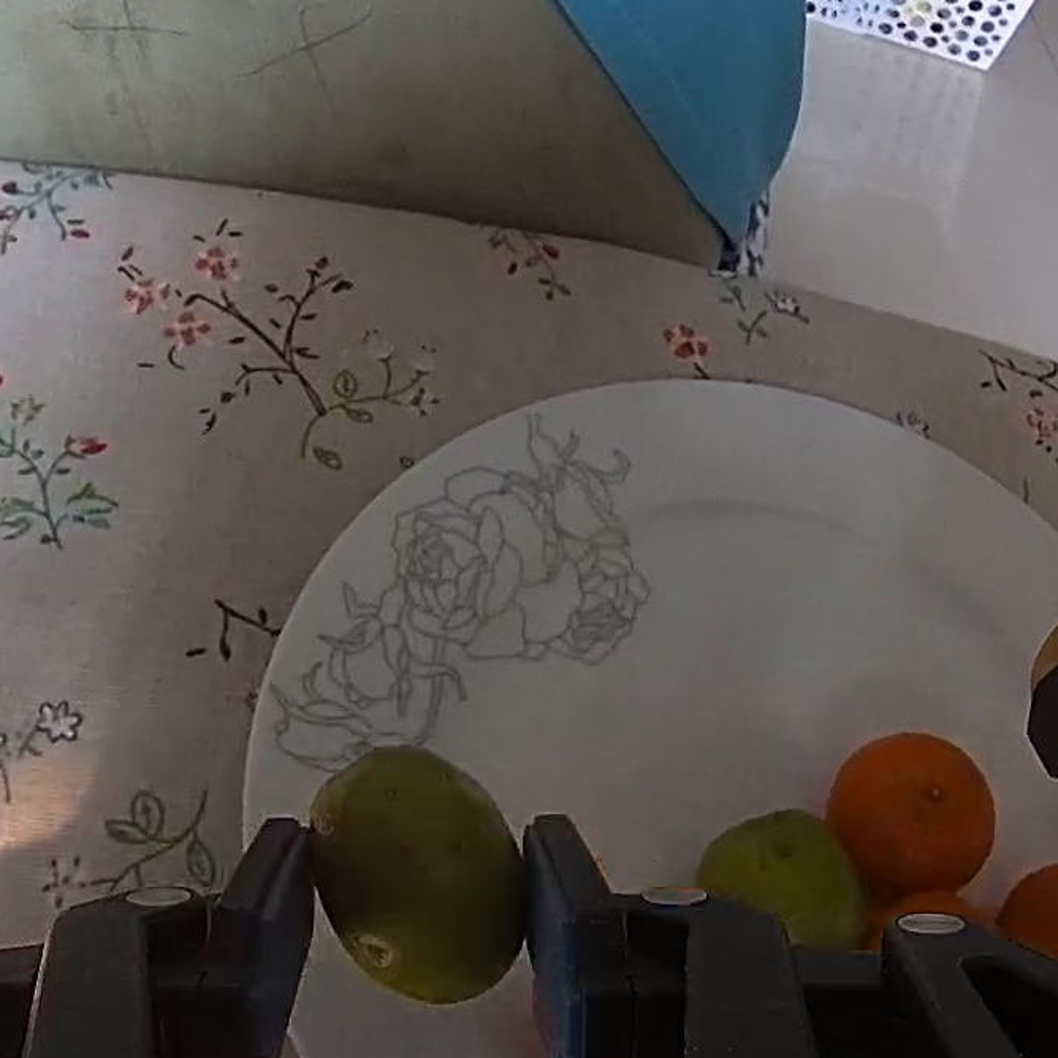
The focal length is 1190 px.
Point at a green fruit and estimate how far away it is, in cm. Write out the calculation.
Position in the image: (420, 871)
Edges: (361, 758), (478, 993)
Apparent size = √((478 − 361)² + (993 − 758)²) = 263 px
Real size ≈ 3.3 cm
Distance = focal length × real size / apparent size = 1190 × 3.3 / 263 = 14.9 cm
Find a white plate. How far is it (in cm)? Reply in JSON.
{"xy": [648, 607], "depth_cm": 24.7}
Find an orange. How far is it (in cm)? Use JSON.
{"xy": [913, 808], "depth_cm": 20.0}
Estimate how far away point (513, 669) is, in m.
0.235
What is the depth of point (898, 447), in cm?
26.7
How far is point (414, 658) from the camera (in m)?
0.229
